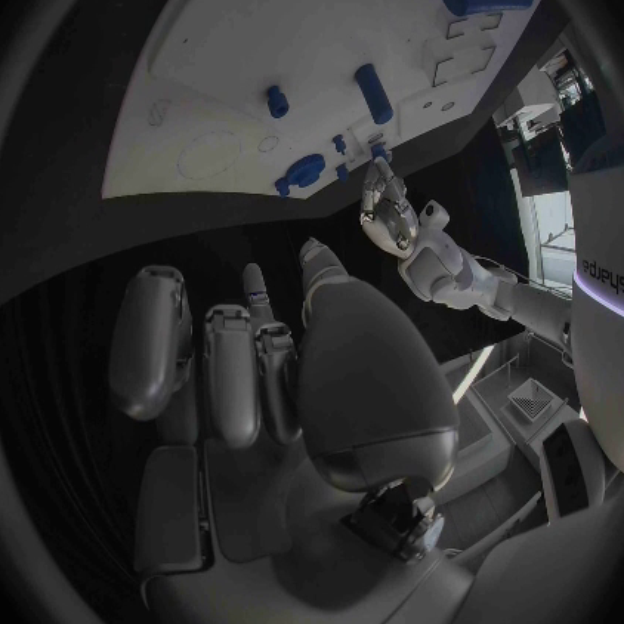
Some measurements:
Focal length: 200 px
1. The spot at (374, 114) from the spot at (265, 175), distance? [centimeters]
~17.1 centimeters
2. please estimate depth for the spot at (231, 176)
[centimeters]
That's 19.9 centimeters.
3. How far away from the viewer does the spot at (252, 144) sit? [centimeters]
I'd say 16.3 centimeters.
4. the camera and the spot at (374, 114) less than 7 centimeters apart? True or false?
false
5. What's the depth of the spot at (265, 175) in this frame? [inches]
It's about 9.4 inches away.
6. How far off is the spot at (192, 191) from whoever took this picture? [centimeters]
18.5 centimeters from the camera.
